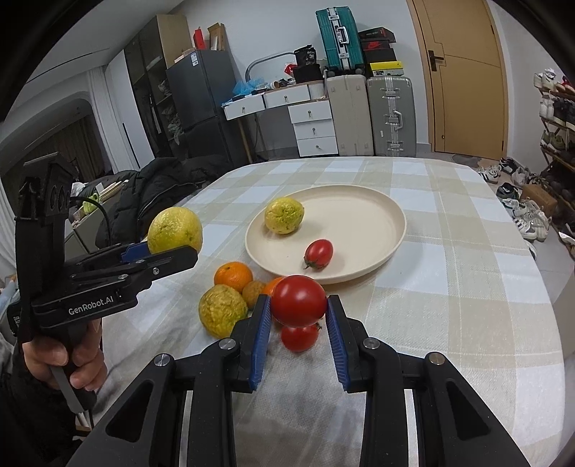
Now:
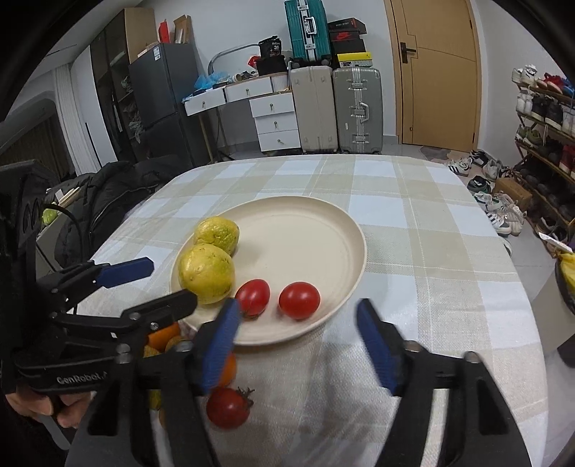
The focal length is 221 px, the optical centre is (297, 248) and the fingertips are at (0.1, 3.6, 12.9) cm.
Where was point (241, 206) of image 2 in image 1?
[301, 191]
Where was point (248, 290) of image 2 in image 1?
[316, 246]
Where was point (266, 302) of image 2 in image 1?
[330, 257]
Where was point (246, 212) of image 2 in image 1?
[307, 197]
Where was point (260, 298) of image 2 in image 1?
[326, 253]
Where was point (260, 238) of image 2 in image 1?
[320, 216]
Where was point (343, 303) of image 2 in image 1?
[388, 257]
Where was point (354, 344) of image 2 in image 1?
[399, 288]
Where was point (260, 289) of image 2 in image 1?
[326, 246]
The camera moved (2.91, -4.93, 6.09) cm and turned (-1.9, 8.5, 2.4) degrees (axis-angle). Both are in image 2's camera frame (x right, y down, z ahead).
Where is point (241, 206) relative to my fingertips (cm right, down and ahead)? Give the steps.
Same point in image 1: (301, 191)
Lens distortion: too large to triangulate
Estimated depth: about 32.1 cm
Right of the camera: about -8.5 cm
Down from the camera: about -6.4 cm
From the fingertips = (right, down, depth) - fingertips = (-8.5, -6.4, 32.1) - (0.1, 3.6, 12.9) = (-8.6, -10.0, 19.2) cm
If I closed now, would that point be between the fingertips? no
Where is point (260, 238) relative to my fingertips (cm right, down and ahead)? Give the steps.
Same point in image 1: (320, 216)
Lens distortion: small
With the camera's turn undone = (320, 216) rotated by (1.9, -8.5, -2.4) degrees = (286, 208)
Shift in y = 208 - 238 = -30 px
Pixels from centre = 208 - 248 = -40 px
Depth = (focal length * move down - pixels from centre * move ahead) / shift = (221 * (-4.93) - (-40) * 6.09) / (-30) = (-1089.53 - (-243.6)) / (-30) = -845.93 / (-30) = 28.2 cm
Right of the camera = (x - centre x) * depth / focal length = (260 - 297) * 28.2 / 221 = -4.7 cm
Down from the camera = (y - centre y) * depth / focal length = (238 - 248) * 28.2 / 221 = -1.3 cm
From the fingertips = (right, down, depth) - fingertips = (-4.7, -1.3, 28.2) - (0.1, 3.6, 12.9) = (-4.8, -4.9, 15.3) cm
If I closed now, would that point be between the fingertips? no
